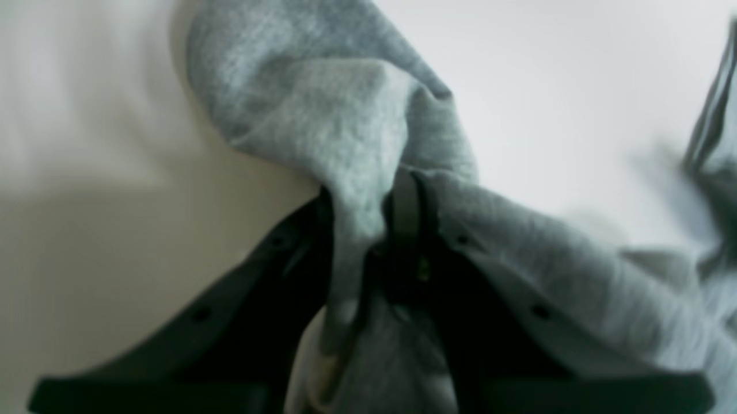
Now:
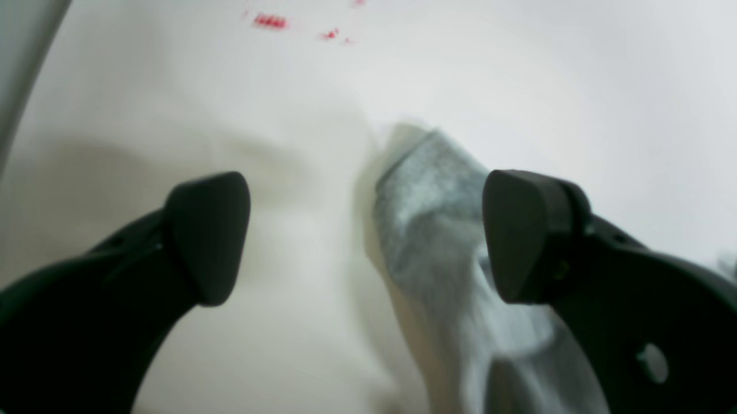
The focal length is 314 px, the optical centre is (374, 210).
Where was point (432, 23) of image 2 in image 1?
out of view
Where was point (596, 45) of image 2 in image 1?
out of view
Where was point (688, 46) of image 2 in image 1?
out of view
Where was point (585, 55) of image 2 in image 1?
out of view
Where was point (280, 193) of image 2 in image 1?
out of view
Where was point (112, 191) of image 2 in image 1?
out of view
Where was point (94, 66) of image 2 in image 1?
out of view
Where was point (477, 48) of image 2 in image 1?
out of view
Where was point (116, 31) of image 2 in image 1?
out of view
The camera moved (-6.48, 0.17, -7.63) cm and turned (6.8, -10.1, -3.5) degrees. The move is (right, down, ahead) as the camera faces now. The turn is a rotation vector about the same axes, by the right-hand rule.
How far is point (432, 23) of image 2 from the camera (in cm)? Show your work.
In image 1: out of view, so can't triangulate
Estimated depth: about 22.0 cm
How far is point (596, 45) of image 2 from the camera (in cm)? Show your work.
In image 1: out of view, so can't triangulate
Estimated depth: about 20.7 cm
